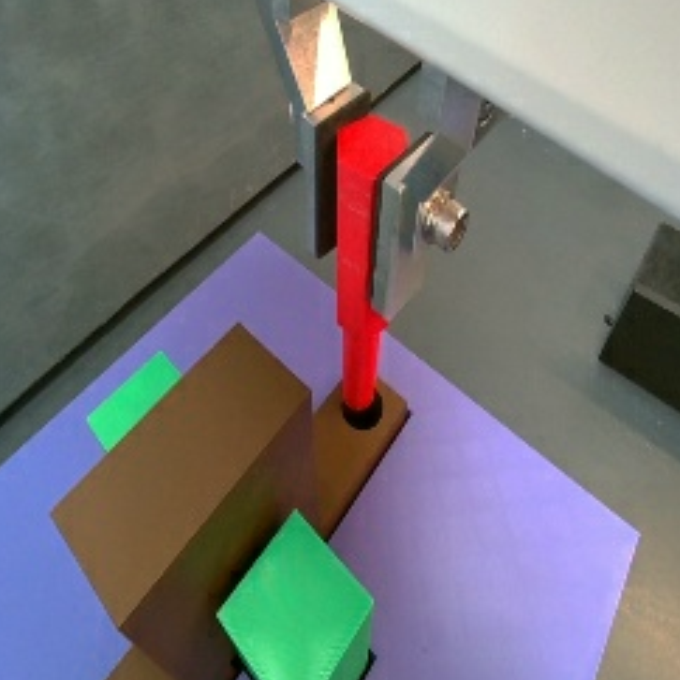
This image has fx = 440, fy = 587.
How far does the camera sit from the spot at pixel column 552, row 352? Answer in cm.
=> around 29.7 cm
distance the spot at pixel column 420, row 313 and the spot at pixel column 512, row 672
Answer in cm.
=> around 19.2 cm
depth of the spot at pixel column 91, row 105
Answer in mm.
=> around 305 mm
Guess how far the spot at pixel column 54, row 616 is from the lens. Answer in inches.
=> around 6.4 in
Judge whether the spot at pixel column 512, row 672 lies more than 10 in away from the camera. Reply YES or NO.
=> NO
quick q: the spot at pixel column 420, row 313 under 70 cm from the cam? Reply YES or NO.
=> YES
